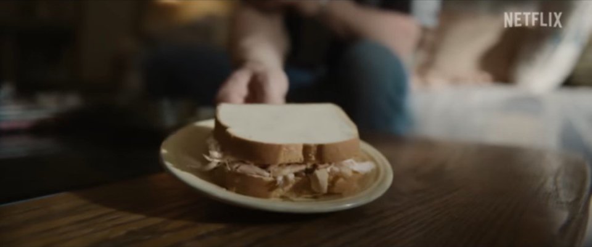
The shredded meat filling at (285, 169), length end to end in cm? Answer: Maybe 14.6 centimeters.
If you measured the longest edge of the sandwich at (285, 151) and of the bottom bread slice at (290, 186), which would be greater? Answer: It'd be the sandwich.
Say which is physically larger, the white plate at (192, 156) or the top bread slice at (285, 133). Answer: The white plate.
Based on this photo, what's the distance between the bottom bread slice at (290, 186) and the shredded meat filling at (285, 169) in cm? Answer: About 1.5 centimeters, straight-line.
